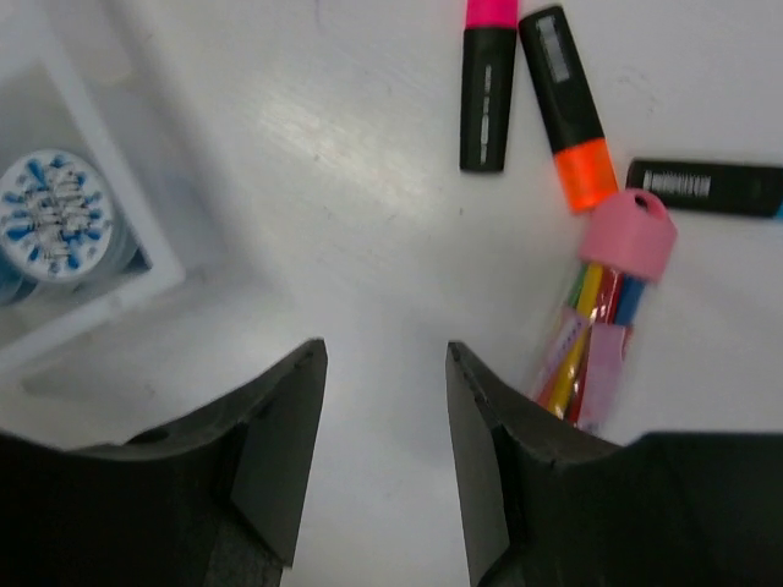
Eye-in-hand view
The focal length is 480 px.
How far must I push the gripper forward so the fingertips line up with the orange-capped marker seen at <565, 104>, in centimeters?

15.1 cm

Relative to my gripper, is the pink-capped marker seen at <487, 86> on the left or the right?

right

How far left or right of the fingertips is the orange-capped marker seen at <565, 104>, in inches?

3.5 in to the right

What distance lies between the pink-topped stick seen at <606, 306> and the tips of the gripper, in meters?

0.135 m

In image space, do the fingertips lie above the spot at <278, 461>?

yes

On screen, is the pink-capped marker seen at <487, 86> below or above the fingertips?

above

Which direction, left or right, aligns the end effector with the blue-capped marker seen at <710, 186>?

right

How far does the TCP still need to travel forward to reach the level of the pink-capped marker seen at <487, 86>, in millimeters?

160 mm

